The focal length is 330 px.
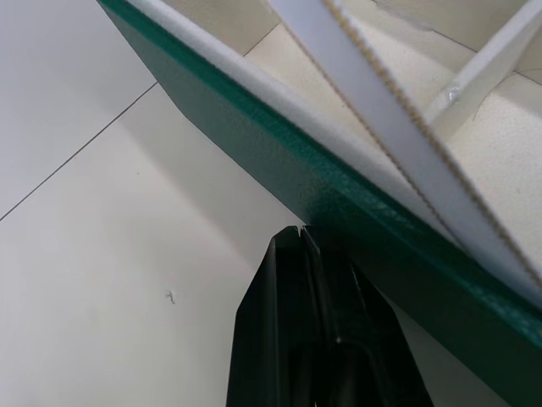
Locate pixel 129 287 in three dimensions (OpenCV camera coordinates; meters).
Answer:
(-0.050, 0.029, 0.117)

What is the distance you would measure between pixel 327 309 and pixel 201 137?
90 mm

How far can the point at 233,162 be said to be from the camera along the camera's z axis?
4.88 inches

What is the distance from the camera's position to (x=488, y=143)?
10.8cm

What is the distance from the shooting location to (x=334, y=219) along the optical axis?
2.64 inches

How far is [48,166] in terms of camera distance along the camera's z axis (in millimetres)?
142

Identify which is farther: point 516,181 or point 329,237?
point 516,181

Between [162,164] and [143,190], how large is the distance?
0.040 feet

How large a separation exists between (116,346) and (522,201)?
139 millimetres

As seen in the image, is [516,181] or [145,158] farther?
[145,158]

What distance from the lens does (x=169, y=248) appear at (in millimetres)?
118

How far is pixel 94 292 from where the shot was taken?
4.67 inches

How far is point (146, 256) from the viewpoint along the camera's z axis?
0.119 m

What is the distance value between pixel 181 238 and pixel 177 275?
0.013 meters

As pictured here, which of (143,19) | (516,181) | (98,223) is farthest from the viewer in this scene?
(98,223)

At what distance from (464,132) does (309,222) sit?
0.064 metres

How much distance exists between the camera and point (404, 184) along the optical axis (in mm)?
51

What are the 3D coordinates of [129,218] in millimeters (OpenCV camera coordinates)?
(-54, 6, 126)

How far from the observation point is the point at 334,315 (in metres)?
0.061

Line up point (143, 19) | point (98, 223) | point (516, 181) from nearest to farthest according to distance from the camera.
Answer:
point (143, 19)
point (516, 181)
point (98, 223)

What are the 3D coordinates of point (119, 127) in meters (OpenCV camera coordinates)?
(-0.065, -0.032, 0.141)

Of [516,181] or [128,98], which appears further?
[128,98]

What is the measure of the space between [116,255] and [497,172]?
133mm
